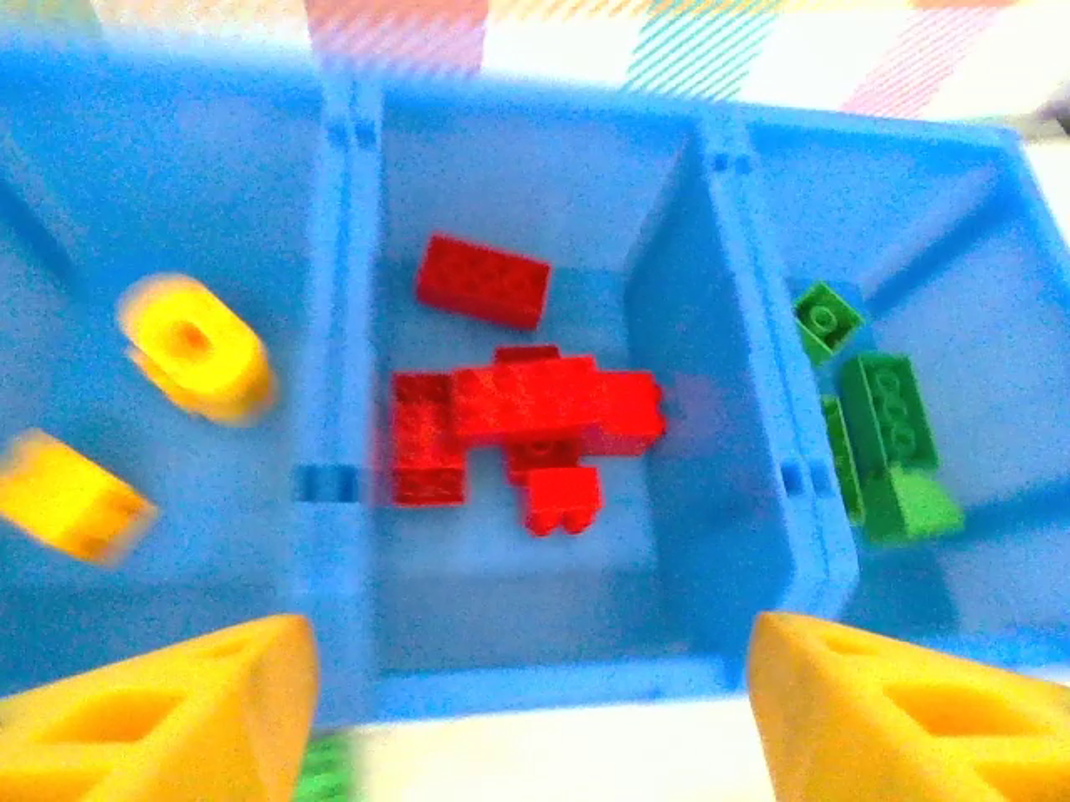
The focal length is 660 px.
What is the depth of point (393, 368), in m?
0.32
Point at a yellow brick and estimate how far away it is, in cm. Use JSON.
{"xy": [57, 493], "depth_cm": 24.6}
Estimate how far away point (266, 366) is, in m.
0.30
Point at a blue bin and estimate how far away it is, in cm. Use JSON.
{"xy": [276, 184], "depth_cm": 27.9}
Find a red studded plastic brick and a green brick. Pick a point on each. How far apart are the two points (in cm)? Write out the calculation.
Red studded plastic brick: at (492, 284), depth ≈ 32.6 cm
Green brick: at (826, 318), depth ≈ 33.3 cm
Difference in the image plane ≈ 17.0 cm
Depth difference = 33.3 - 32.6 = 0.7 cm
Straight-line distance = √(difference in the image plane² + depth difference²) = √(17.0² + 0.7²) = 17.0 cm
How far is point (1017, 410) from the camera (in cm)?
29.3
